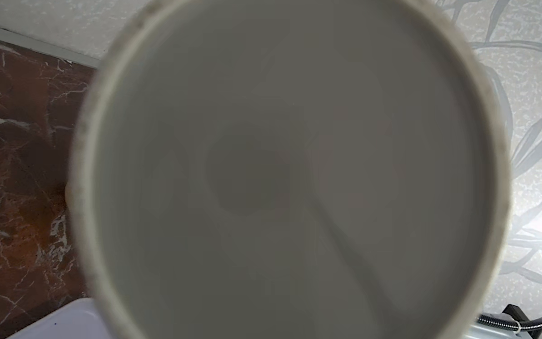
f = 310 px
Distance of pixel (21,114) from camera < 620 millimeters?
Yes
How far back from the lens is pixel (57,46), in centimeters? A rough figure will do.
~53 centimeters
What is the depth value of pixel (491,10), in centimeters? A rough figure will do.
~65 centimeters
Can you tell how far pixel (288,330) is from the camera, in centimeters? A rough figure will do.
~6 centimeters
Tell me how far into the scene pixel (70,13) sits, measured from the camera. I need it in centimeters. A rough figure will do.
~48 centimeters
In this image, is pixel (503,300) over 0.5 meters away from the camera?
Yes
